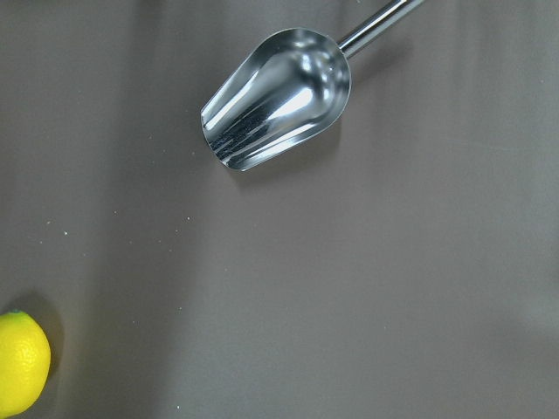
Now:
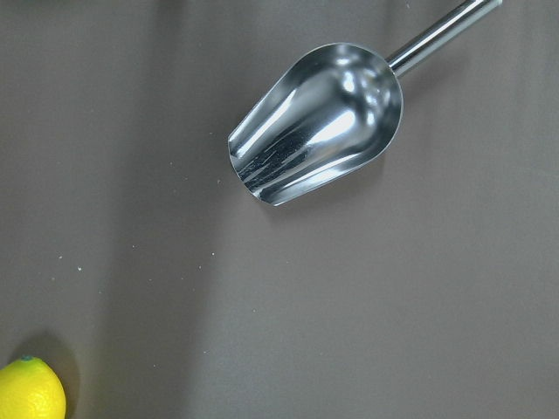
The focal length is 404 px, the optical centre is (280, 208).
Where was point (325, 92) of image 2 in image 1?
[285, 71]
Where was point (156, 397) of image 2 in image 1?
[135, 351]
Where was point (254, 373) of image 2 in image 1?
[225, 326]
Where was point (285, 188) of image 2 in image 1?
[251, 155]
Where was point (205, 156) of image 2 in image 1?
[181, 131]
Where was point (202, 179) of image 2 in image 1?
[178, 151]
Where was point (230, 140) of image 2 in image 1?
[202, 115]
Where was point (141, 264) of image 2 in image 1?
[123, 227]
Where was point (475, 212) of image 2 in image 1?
[421, 179]
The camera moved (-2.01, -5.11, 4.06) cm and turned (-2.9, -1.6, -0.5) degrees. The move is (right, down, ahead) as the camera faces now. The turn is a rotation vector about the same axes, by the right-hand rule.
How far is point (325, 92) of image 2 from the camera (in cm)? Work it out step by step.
Match in image 1: (285, 71)
Lens distortion: small
Corrected for the turn = (285, 71) rotated by (2.9, 1.6, 0.5) degrees = (298, 48)
Parallax in y = 48 - 92 = -44 px
Pixels from centre = 48 - 208 = -160 px
Depth = (focal length * move down - pixels from centre * move ahead) / parallax = (404 * (-5.11) - (-160) * 4.06) / (-44) = (-2064.44 - (-649.6)) / (-44) = -1414.84 / (-44) = 32.2 cm
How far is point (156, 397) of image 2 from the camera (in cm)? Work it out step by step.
Match in image 1: (135, 351)
Lens distortion: small
Corrected for the turn = (135, 351) rotated by (2.9, 1.6, 0.5) degrees = (149, 326)
Parallax in y = 326 - 397 = -71 px
Pixels from centre = 326 - 208 = 118 px
Depth = (focal length * move down - pixels from centre * move ahead) / parallax = (404 * (-5.11) - 118 * 4.06) / (-71) = (-2064.44 - 479.08) / (-71) = -2543.52 / (-71) = 35.8 cm
